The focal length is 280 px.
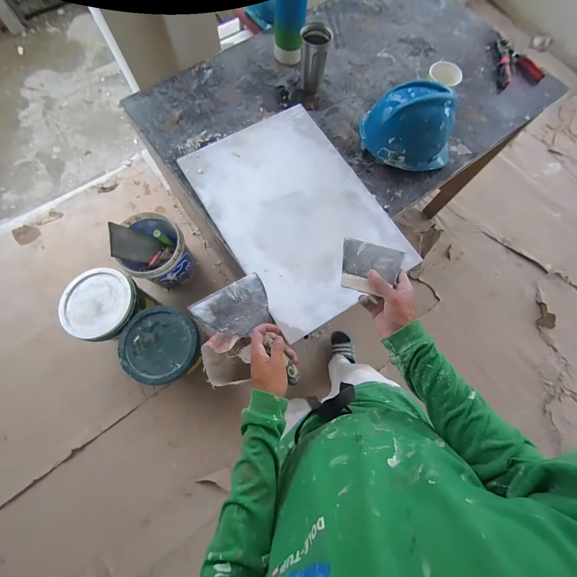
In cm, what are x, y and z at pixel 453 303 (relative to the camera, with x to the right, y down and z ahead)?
(88.4, 7.8, 147.9)

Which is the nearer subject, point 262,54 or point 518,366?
point 262,54

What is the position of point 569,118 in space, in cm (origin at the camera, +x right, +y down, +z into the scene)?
(181.3, -109.7, 178.0)

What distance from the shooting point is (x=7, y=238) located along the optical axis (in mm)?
1478

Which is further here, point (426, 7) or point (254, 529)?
point (426, 7)

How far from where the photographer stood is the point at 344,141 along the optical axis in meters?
0.824

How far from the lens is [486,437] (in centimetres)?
35.4

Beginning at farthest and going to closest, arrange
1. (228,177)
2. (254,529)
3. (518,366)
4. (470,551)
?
(518,366) → (228,177) → (254,529) → (470,551)

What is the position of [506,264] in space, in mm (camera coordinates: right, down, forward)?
(1224, -136, 1548)

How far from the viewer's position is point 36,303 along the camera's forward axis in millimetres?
1442

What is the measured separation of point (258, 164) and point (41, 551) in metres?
1.739

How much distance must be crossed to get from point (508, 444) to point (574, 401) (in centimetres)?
158.1

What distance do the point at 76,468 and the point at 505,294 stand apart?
227.8 centimetres

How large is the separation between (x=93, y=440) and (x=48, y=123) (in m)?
2.054

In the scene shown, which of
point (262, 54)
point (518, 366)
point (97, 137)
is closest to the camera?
point (262, 54)

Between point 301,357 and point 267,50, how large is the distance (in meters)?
1.255

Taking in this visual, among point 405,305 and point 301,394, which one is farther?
point 301,394

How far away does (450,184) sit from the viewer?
1423 mm

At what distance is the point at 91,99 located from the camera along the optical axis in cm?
195.0

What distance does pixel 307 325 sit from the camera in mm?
657

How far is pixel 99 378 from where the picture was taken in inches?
53.29

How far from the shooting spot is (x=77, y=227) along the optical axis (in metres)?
1.561

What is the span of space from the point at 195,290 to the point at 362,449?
1321mm
